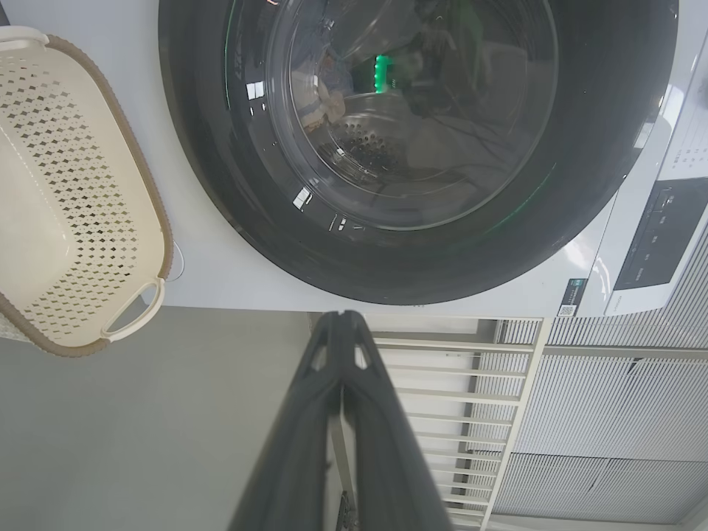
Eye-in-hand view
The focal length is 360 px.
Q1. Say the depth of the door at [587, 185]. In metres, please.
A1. 0.349 m

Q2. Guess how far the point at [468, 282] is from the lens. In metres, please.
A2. 0.422 m

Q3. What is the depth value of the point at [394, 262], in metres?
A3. 0.435 m

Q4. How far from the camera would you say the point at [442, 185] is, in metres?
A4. 0.428 m

